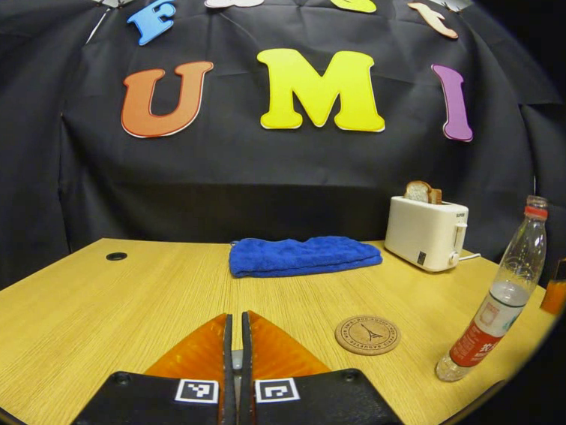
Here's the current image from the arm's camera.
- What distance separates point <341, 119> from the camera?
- around 57.8 centimeters
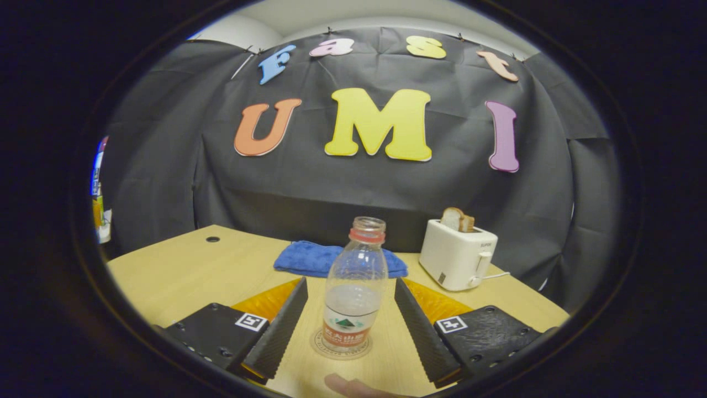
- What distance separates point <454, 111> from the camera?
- around 47.7 centimeters
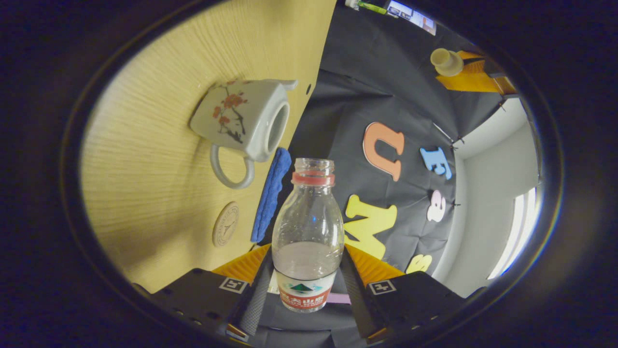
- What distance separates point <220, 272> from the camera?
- around 7.5 centimeters
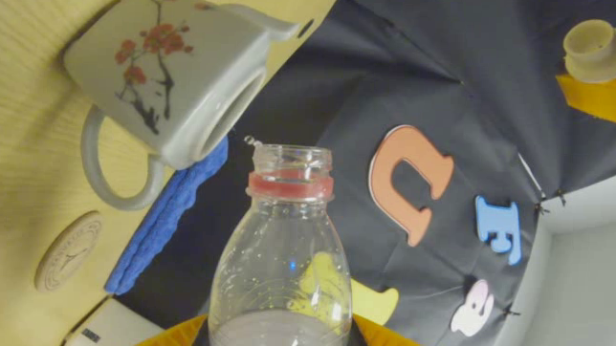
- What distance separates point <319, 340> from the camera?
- around 10.0 centimeters
